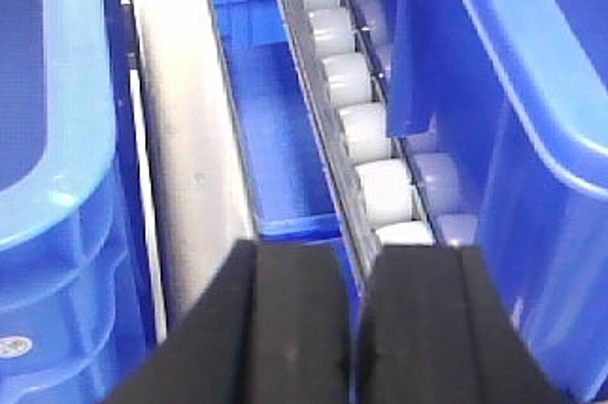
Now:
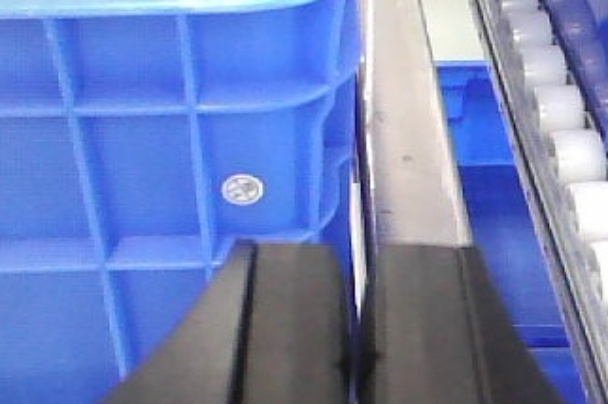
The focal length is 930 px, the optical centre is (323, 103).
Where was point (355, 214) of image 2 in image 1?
[151, 243]
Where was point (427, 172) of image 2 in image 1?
[218, 190]
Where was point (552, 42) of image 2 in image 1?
[340, 0]
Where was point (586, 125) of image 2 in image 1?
[373, 97]
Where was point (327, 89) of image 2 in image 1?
[79, 271]
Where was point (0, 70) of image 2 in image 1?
out of view
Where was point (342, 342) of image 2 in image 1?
on the gripper
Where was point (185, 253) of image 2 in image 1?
out of view
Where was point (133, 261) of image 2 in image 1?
out of view
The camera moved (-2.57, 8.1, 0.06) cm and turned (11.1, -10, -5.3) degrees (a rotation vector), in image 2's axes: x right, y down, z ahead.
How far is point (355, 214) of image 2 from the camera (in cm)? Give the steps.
Match in image 1: (151, 243)
Lens distortion: small
Without the rotation = (151, 243) rotated by (-11.1, 10, 5.3) degrees = (290, 421)
Parallax in y = 421 - 214 = 207 px
Pixels from centre = 421 - 103 = 318 px
Depth = (focal length · move down - pixels from centre · move ahead) / parallax = (930 · 8.1 - 318 · 0.06) / 207 = (7533 - 19.08) / 207 = 7513.92 / 207 = 36.3 cm
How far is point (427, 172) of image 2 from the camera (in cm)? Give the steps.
Match in image 1: (218, 190)
Lens distortion: small
Without the rotation = (218, 190) rotated by (-11.1, 10, 5.3) degrees = (364, 374)
Parallax in y = 374 - 172 = 202 px
Pixels from centre = 374 - 103 = 271 px
Depth = (focal length · move down - pixels from centre · move ahead) / parallax = (930 · 8.1 - 271 · 0.06) / 202 = (7533 - 16.26) / 202 = 7516.74 / 202 = 37.2 cm
